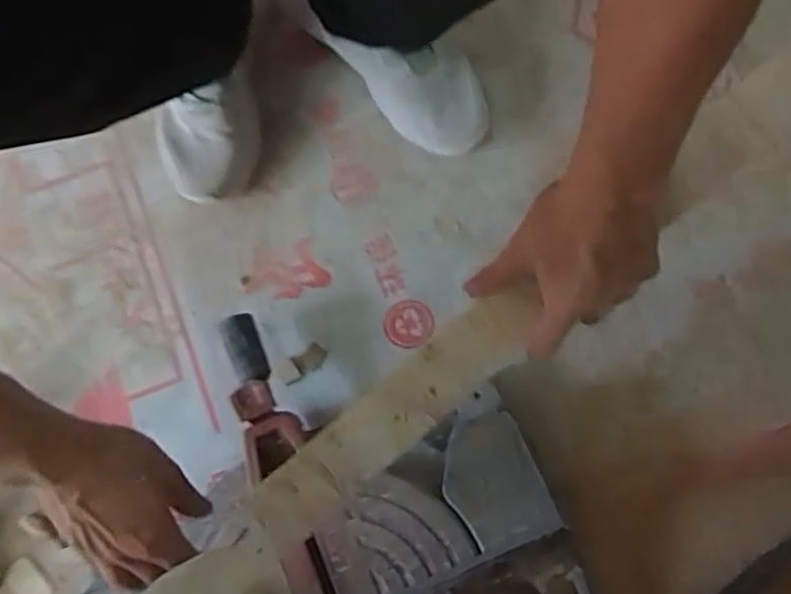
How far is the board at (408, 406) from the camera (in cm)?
49.1
